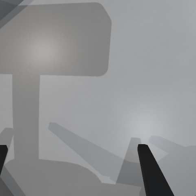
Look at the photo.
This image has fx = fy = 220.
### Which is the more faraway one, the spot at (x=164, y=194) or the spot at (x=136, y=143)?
the spot at (x=136, y=143)

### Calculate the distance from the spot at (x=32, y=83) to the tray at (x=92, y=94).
4.2 cm

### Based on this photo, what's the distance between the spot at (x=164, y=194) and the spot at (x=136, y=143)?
4.2 cm

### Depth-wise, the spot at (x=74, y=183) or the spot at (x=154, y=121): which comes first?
the spot at (x=154, y=121)

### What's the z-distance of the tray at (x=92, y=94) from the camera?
14.4 cm

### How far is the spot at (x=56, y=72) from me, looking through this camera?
14.5 cm

